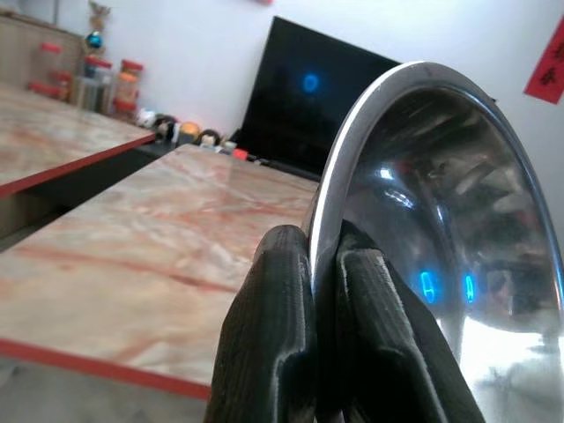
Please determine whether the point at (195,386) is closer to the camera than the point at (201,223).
yes
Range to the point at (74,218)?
around 47.4 cm
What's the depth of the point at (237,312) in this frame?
around 6.4 cm
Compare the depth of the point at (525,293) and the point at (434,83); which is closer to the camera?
the point at (434,83)
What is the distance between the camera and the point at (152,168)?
around 78.0 cm
